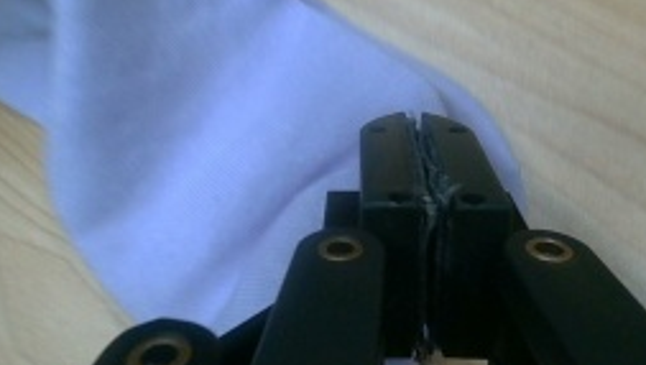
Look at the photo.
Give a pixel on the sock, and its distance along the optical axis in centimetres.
(174, 111), 15 centimetres
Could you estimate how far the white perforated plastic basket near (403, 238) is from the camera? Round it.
I can't answer that: there isn't a white perforated plastic basket in the photo.
